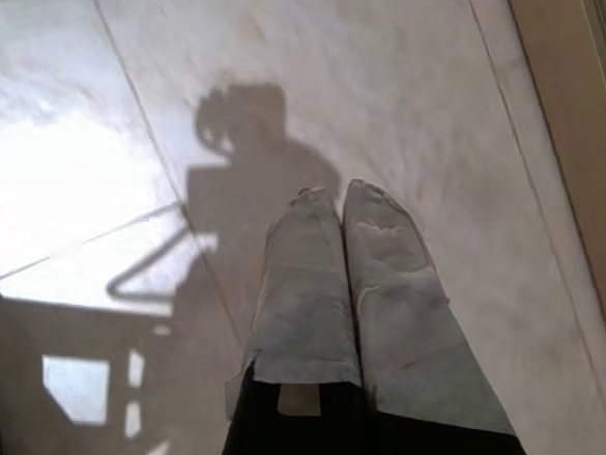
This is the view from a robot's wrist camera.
camera-to-spot at (35, 447) distance: 578 mm
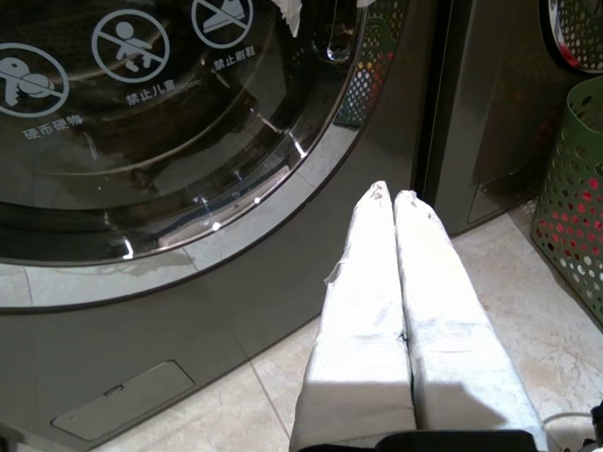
camera-to-spot at (44, 122) distance: 370 mm
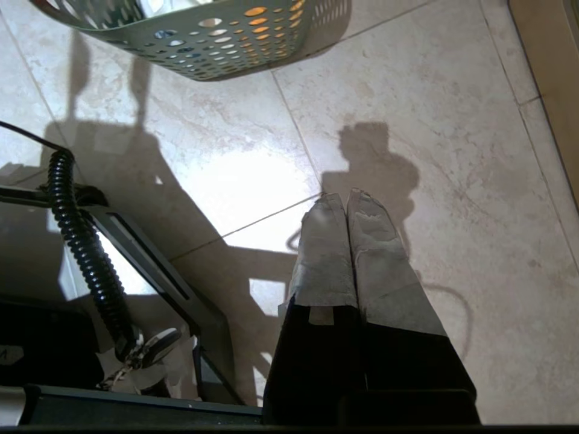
camera-to-spot at (553, 207) distance: 601 mm
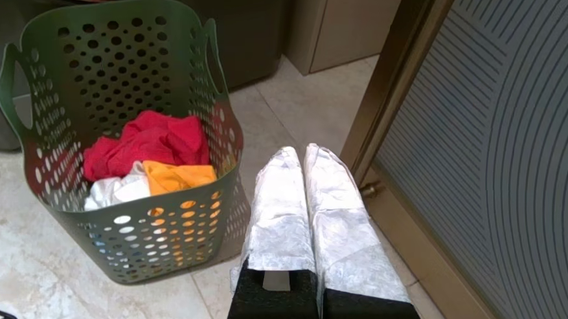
camera-to-spot at (427, 307) distance: 750 mm
